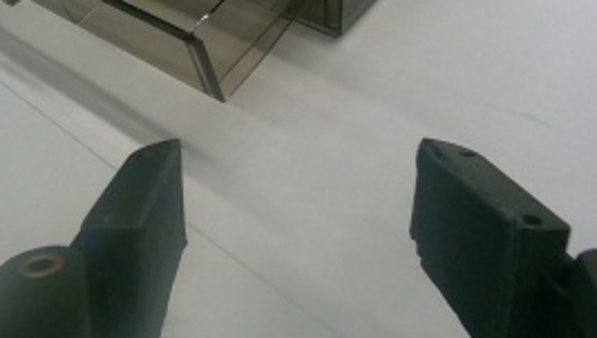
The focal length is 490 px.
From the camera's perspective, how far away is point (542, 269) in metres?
0.07

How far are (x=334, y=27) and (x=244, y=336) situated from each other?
13.3 cm

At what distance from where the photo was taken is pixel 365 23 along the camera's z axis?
0.22 metres

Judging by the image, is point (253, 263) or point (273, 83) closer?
point (253, 263)

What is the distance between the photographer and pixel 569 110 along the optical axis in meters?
0.19

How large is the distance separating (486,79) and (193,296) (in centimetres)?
14.1

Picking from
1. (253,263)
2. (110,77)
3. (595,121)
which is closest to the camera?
(253,263)

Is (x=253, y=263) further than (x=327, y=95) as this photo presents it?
No

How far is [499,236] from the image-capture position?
77 millimetres

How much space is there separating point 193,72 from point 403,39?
104 mm

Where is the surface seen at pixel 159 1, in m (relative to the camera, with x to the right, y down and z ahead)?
(-0.070, -0.085, 0.238)

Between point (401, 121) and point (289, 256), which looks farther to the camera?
point (401, 121)

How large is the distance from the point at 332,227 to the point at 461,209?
0.276ft

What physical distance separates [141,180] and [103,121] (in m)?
0.13

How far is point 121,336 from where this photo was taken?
7.2 cm

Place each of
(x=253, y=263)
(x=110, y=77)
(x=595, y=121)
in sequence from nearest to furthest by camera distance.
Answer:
(x=253, y=263) → (x=595, y=121) → (x=110, y=77)

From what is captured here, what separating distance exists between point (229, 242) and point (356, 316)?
0.157ft

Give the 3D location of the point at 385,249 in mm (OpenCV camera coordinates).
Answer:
(28, 26, 163)

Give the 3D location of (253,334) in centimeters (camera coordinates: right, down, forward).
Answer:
(-1.4, 5.0, 14.9)

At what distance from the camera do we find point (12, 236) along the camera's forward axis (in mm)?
170

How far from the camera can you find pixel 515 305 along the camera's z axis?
0.251 feet

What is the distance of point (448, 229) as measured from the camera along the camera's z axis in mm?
92

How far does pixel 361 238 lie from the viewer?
0.543 feet
